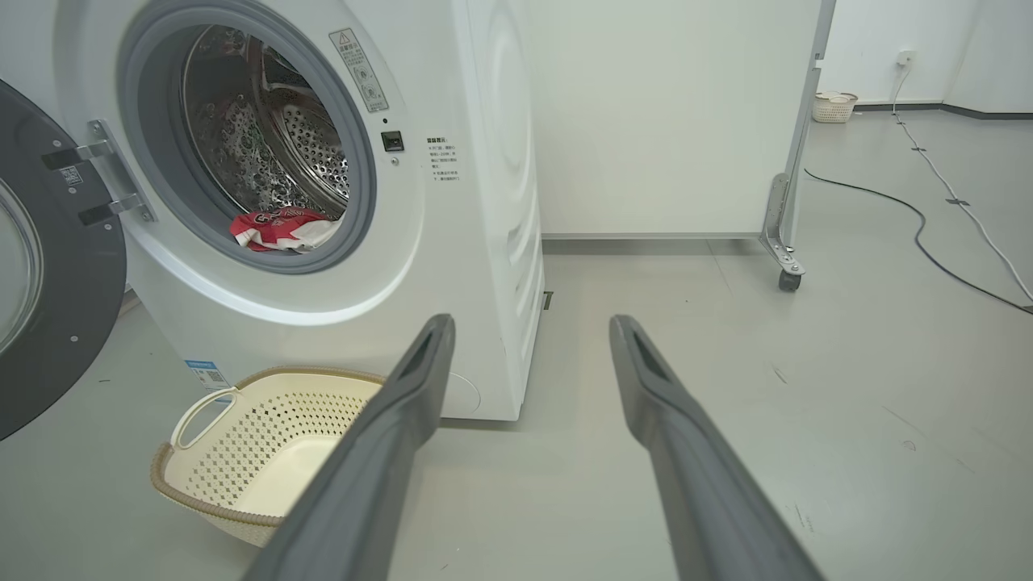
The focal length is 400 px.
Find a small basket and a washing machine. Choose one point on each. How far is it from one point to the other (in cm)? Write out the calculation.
Small basket: pixel (238, 473), depth ≈ 58.5 cm
Washing machine: pixel (202, 111), depth ≈ 53.5 cm
Gap in the image plane ≈ 52.0 cm
Depth gap = 58.5 - 53.5 = 5.0 cm
Distance = √(gap in the image plane² + depth gap²) = √(52.0² + 5.0²) = 52.2 cm
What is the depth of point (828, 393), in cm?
62.8
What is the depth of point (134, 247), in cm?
54.3
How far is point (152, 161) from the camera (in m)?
0.477
